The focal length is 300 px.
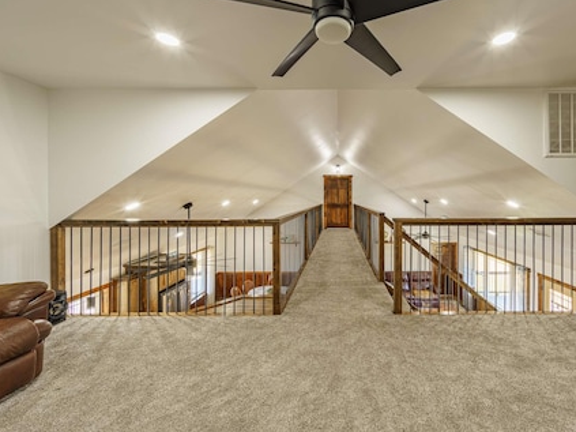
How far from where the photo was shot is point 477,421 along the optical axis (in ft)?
4.97

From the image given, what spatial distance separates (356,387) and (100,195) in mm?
3254

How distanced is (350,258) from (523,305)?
14.4 feet

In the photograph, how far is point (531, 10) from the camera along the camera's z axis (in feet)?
5.05

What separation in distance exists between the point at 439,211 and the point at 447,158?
5032 mm

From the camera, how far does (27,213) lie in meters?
3.59

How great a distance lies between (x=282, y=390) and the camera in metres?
1.98

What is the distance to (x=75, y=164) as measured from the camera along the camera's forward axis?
3.69 metres

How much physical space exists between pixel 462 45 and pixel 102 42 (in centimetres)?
273

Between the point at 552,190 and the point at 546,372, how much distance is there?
233 cm

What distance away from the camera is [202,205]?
7037 mm

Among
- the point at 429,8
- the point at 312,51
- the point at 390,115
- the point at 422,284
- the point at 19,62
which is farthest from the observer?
the point at 422,284

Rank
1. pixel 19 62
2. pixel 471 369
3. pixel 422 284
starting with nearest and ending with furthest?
pixel 471 369 < pixel 19 62 < pixel 422 284

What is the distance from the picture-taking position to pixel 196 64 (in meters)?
2.74

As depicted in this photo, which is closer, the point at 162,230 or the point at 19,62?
the point at 19,62

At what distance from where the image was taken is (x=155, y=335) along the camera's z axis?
2.94m

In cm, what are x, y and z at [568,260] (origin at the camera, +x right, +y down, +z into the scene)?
(456, 73, 413)

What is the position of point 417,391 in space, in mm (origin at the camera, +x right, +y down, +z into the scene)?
(826, 1076, 1798)

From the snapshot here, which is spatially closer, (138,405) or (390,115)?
(138,405)

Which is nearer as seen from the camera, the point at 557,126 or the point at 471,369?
the point at 471,369

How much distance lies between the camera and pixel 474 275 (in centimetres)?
834

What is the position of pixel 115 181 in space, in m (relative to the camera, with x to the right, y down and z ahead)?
(-1.76, -0.39, 3.63)

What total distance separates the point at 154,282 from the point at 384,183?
23.6 ft
